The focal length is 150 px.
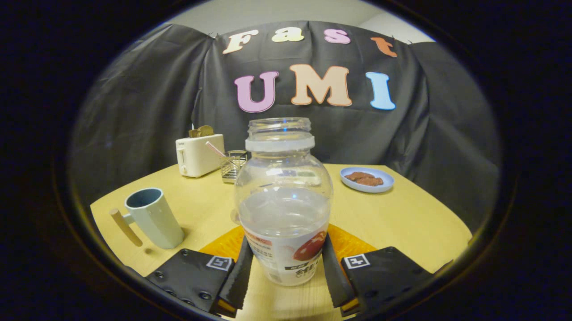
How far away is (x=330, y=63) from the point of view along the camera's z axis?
2.197 feet

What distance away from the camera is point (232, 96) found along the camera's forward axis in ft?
2.876

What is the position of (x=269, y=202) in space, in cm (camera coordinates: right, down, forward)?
(-1.1, 2.3, 7.9)

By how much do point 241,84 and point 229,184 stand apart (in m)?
0.833

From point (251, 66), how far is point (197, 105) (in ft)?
1.888

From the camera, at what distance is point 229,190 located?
408mm

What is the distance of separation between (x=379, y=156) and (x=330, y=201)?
79.5cm

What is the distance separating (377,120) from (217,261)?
0.919 meters

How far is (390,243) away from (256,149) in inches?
11.64

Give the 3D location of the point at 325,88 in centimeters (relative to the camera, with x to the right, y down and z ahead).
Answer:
(21.1, -52.6, 72.6)

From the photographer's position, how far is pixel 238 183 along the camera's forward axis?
3.53 inches

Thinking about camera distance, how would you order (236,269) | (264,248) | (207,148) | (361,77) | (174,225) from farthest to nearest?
(361,77)
(207,148)
(174,225)
(264,248)
(236,269)

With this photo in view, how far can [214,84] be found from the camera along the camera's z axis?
885 millimetres

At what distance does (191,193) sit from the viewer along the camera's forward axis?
37.5cm

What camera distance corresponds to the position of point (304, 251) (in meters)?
0.086

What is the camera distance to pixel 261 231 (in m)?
0.080

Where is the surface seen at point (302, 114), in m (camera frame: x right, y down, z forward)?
(0.074, -0.343, 0.802)

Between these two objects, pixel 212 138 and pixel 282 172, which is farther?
pixel 212 138

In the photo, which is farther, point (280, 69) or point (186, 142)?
point (280, 69)

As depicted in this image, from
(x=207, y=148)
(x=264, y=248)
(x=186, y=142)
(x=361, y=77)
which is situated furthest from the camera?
(x=361, y=77)

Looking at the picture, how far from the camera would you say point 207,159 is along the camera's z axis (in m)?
0.546

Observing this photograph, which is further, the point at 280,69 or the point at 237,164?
the point at 280,69

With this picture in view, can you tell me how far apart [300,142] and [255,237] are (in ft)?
0.245
